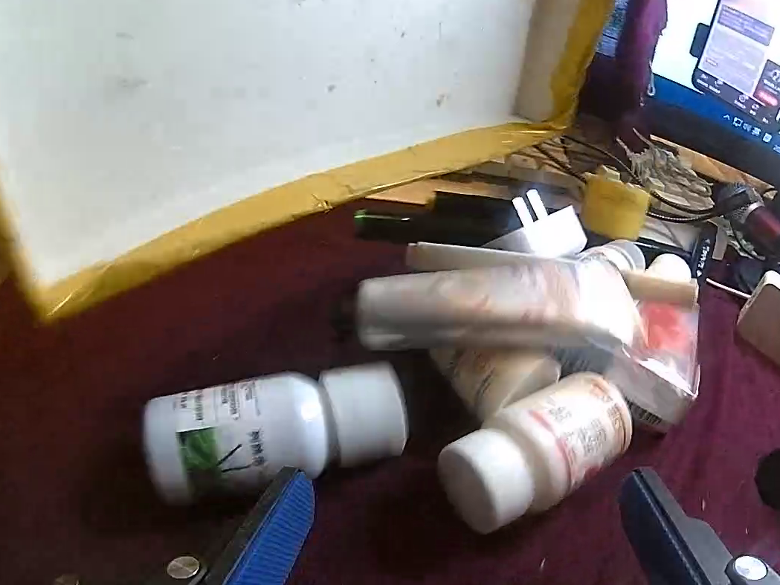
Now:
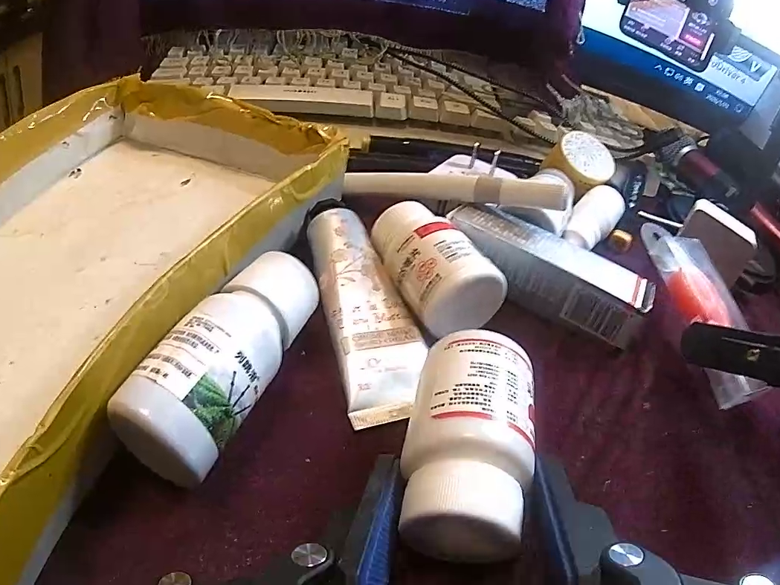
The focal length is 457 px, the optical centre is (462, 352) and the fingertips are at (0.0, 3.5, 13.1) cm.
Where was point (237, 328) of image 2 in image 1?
[272, 411]
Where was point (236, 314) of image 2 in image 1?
[283, 398]
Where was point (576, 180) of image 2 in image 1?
[642, 246]
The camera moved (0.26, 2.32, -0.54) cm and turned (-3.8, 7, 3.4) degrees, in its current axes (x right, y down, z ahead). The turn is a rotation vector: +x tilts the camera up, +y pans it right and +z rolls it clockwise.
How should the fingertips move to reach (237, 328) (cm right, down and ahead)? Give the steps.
Match in image 1: (272, 411)
Lens distortion: too large to triangulate
Depth: about 11.8 cm
Right of the camera: about -6.4 cm
Down from the camera: about -0.7 cm
From the fingertips = (right, down, depth) - fingertips = (-6.4, -0.7, 11.8) - (0.0, 3.5, 13.1) = (-6.4, -4.2, -1.3) cm
Would the fingertips close on that exact spot? no
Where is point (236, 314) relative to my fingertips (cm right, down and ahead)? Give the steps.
Match in image 1: (283, 398)
Lens distortion: too large to triangulate
Depth: about 12.1 cm
Right of the camera: about -6.5 cm
Down from the camera: about -1.1 cm
From the fingertips = (right, down, depth) - fingertips = (-6.5, -1.1, 12.1) - (0.0, 3.5, 13.1) = (-6.5, -4.6, -1.0) cm
Would the fingertips close on that exact spot? no
